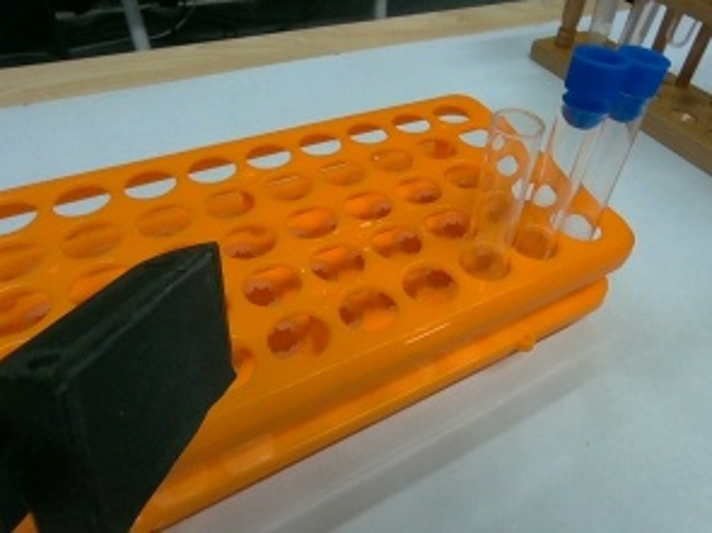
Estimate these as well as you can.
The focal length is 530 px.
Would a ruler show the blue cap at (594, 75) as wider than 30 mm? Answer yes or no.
no

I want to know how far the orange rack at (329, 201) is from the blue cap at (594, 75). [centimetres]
10.3 cm

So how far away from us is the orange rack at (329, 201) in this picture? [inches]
7.7 in

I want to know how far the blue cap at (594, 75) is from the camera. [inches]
5.6 in

